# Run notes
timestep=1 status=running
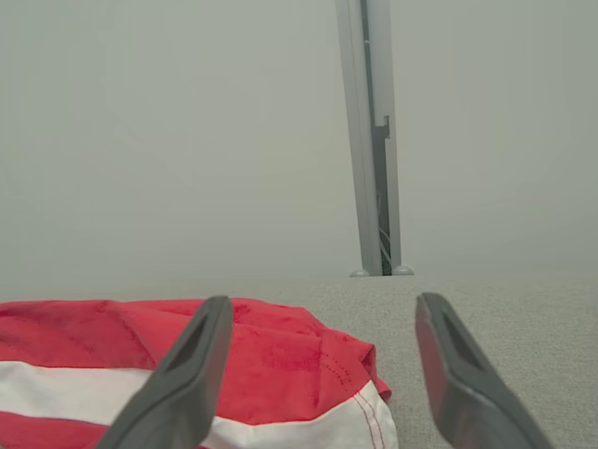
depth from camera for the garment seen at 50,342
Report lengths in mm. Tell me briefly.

Approximately 272 millimetres.

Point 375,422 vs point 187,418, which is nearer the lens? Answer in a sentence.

That's point 187,418.

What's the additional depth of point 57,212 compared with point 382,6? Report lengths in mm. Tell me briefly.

About 251 millimetres further away.

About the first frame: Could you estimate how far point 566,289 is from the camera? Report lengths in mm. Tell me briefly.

Around 404 millimetres.

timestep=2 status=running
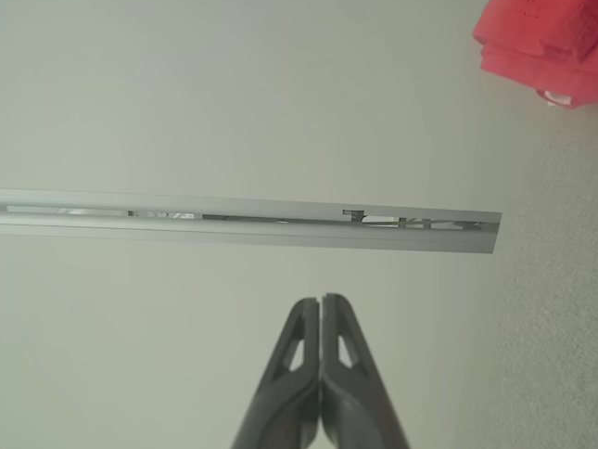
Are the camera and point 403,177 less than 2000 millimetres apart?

yes

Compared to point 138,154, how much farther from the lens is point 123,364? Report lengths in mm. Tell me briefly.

Estimated 116 millimetres.

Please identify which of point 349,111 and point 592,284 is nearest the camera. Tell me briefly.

Point 592,284, it seems.

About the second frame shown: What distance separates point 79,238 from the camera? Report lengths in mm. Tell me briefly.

785 millimetres or so.

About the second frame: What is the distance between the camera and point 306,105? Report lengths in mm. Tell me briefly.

691 millimetres from the camera.

